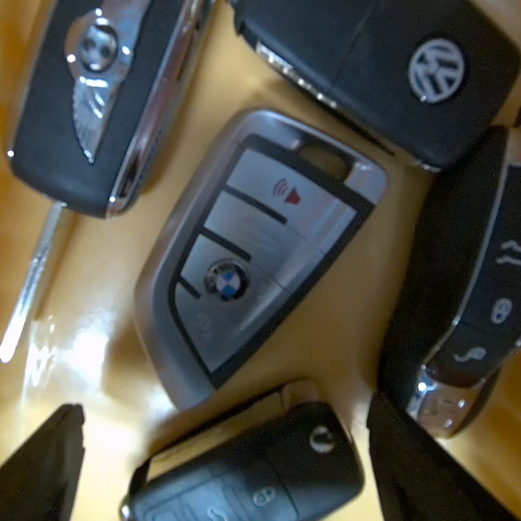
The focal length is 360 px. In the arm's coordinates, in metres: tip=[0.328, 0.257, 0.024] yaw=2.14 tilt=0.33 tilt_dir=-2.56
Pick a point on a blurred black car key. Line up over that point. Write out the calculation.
Blurred black car key: pixel (247, 476)
Where the gripper would land: (220, 394)
Error right in the image ≈ 0.007 m
Error up in the image ≈ -0.012 m
Image right, in the arm's axes = (cos(yaw), sin(yaw)) = (cos(2.14), sin(2.14)) = (-0.539, 0.842)
Image up, in the arm's axes = (-sin(yaw), cos(yaw)) = (-0.842, -0.539)
Move = error right · image right + error up · image up = 0.007 · (-0.539, 0.842) + (-0.012) · (-0.842, -0.539) = (0.006, 0.012) m
New position = tip + move = (0.328, 0.257) + (0.006, 0.012) = (0.334, 0.269) m
Distance to move = √(0.006² + 0.012²) = 0.013 m
Already lined up (within 0.02 m)? 0.013 < 0.02, so yes
